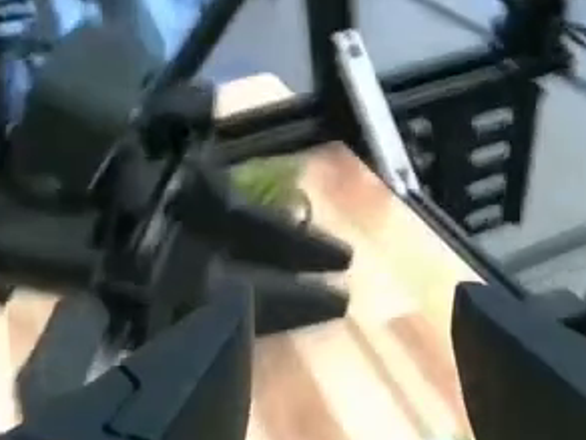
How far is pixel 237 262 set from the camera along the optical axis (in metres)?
0.28

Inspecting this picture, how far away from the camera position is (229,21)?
0.53 meters

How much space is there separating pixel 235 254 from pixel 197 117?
65mm

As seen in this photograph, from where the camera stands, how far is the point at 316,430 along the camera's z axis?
1.225 feet

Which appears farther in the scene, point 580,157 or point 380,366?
point 580,157

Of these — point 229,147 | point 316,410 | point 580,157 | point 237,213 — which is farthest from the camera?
point 580,157

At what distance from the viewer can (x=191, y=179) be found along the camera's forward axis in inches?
10.42

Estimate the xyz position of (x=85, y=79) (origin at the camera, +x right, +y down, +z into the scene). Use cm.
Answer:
(-6.9, -4.7, 21.6)

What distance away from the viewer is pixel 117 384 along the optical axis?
0.07 meters

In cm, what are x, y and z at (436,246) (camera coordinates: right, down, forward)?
(10.9, 2.0, 49.3)

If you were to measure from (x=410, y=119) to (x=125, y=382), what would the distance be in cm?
61.2

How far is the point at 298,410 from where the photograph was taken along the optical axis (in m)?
0.39

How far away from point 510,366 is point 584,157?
2085 millimetres

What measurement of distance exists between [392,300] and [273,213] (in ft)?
0.66

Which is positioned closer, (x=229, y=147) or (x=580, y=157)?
(x=229, y=147)

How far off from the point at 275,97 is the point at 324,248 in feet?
1.47

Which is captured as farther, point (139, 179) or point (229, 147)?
point (229, 147)

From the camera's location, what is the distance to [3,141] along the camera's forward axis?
235 millimetres

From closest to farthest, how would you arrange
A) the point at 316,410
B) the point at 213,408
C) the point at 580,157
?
the point at 213,408 < the point at 316,410 < the point at 580,157

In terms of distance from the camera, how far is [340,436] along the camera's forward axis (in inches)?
14.49

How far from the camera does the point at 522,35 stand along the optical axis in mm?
678

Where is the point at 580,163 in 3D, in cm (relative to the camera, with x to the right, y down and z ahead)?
(86.8, -16.9, 194.0)

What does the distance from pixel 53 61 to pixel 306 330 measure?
0.889 ft
